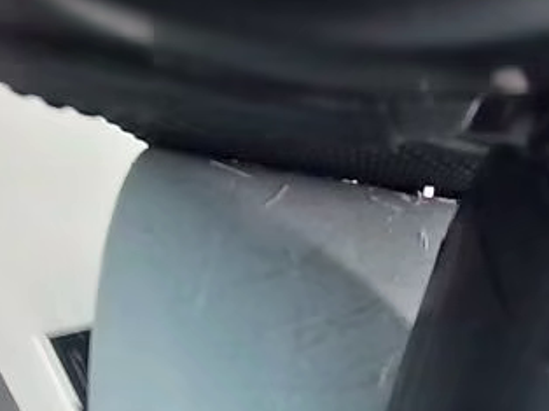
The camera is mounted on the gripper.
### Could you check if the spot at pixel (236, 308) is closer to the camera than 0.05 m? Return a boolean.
False

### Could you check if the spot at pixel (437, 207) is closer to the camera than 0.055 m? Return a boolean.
False

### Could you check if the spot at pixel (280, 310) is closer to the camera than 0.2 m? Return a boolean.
True

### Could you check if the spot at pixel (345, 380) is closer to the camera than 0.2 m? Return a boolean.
True

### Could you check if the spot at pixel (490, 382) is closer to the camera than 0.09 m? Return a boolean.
True

